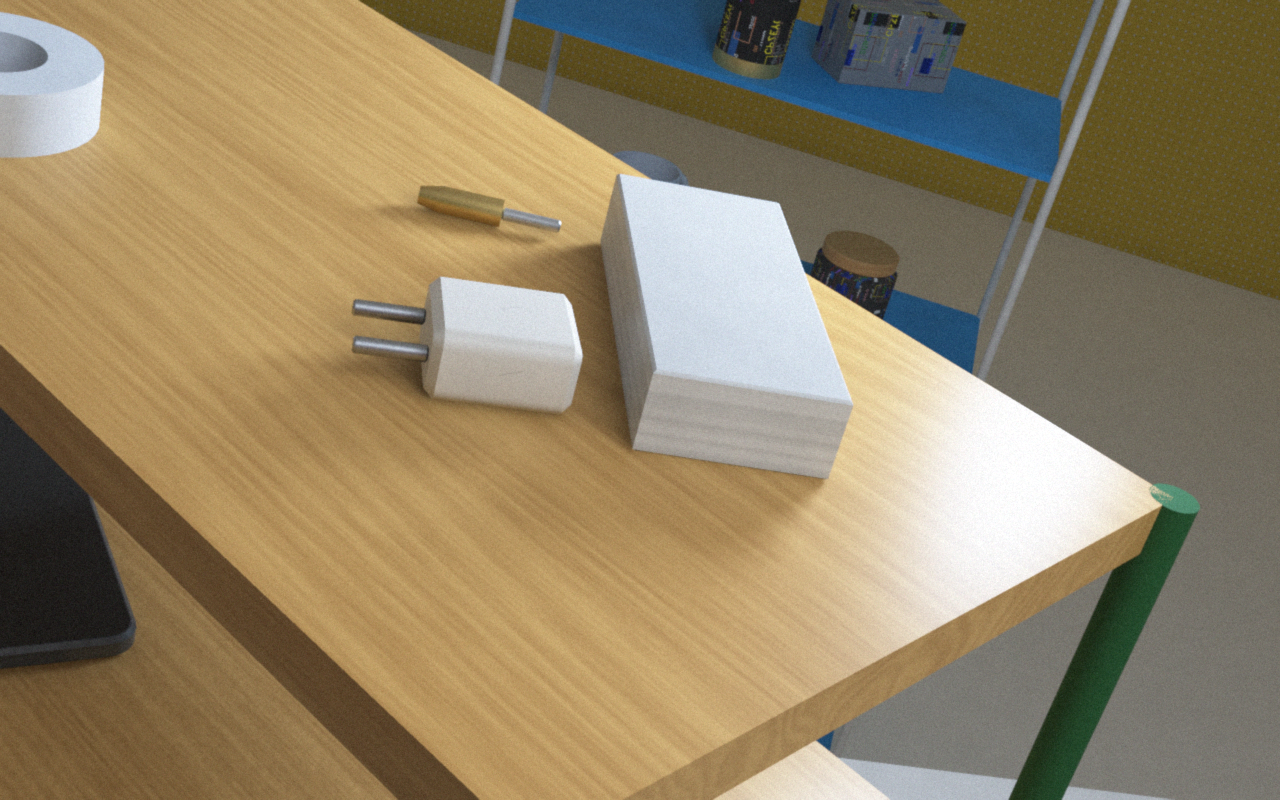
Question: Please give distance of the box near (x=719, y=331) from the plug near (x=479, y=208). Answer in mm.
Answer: 108 mm.

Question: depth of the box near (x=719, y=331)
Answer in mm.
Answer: 449 mm.

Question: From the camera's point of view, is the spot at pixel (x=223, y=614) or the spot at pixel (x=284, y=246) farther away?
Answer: The spot at pixel (x=284, y=246).

